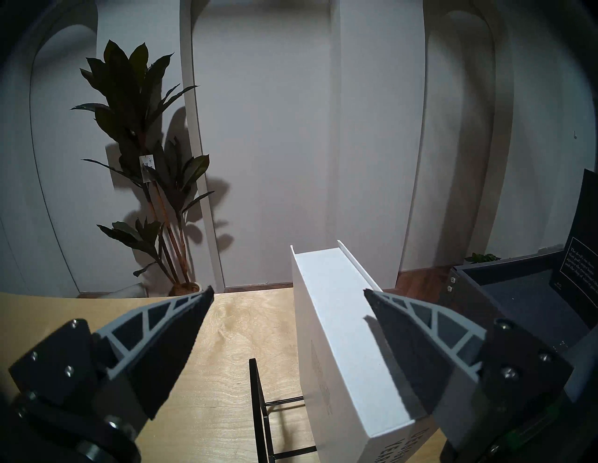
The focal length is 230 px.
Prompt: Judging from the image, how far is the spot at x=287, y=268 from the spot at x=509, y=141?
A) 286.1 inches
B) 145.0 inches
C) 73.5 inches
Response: C)

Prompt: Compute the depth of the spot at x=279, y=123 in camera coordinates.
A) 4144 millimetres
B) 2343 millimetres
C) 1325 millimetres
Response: C)

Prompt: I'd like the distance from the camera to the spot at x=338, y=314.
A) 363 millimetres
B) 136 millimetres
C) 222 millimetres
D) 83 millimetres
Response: B)

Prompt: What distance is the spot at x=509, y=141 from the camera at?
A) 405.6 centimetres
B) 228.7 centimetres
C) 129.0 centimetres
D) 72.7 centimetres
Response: C)

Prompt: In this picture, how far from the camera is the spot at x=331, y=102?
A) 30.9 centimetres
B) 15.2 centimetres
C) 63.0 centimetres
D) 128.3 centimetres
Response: D)

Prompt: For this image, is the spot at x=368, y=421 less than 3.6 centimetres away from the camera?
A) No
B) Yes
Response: A)

